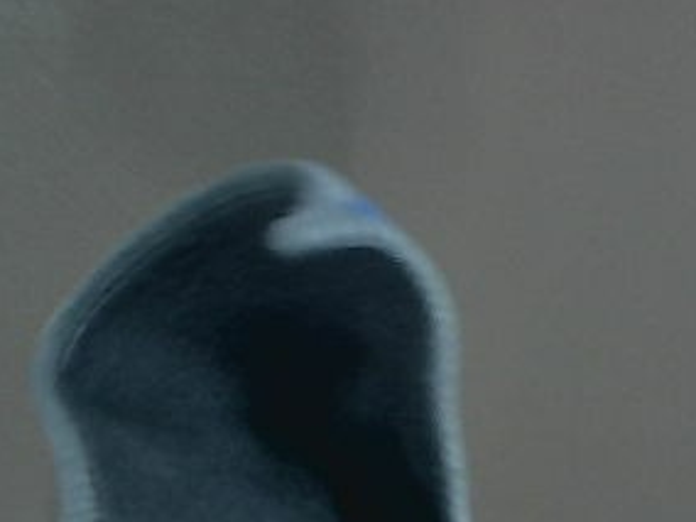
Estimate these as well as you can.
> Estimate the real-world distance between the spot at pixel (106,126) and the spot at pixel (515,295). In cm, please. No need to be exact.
13 cm
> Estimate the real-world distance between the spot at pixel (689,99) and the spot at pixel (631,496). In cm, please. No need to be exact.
12 cm
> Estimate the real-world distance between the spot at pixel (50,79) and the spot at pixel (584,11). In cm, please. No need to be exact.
16 cm
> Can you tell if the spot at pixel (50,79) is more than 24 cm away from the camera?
Yes
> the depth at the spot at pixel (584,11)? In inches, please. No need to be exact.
14 in
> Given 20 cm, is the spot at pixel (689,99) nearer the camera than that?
No
